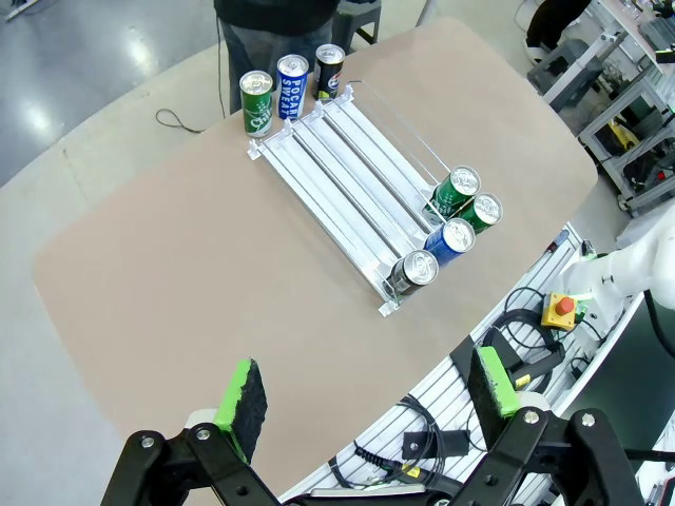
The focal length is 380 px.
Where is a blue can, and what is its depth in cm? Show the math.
Pixel: (454, 239)
Opposite edges: (440, 228), (461, 253)
Size in pixels = √((461 - 440)² + (253 - 228)²) = 33 px
True size ≈ 4.7 cm
Depth = focal length × true size / size in pixels = 380 × 4.7 / 33 = 54.1 cm
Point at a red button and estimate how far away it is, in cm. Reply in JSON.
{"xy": [565, 306], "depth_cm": 75.0}
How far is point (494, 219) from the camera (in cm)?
55.1
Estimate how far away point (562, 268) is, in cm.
89.0
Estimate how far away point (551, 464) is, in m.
0.094
